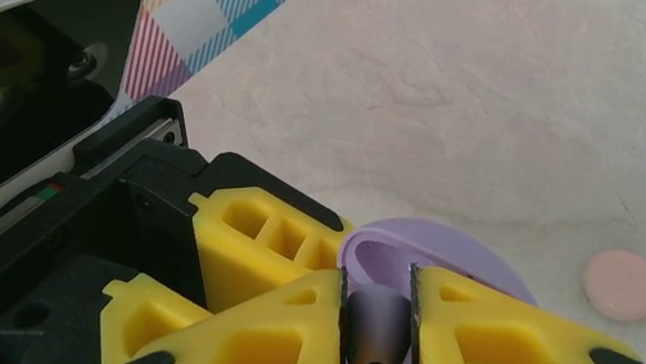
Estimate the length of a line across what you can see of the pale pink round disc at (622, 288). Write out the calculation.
True size ≈ 4.8 cm
Edges: (622, 251), (622, 320)
Size in the image = 320 - 251 = 69 px
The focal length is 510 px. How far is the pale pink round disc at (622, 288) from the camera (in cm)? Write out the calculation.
Distance = focal length * true size / size in the image = 510 * 4.8 / 69 = 35.5 cm
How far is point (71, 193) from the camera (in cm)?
11.4
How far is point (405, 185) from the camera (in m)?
0.470
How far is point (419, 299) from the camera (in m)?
0.077
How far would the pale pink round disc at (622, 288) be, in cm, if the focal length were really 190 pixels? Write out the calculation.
Distance = focal length * true size / size in the image = 190 * 4.8 / 69 = 13.2 cm
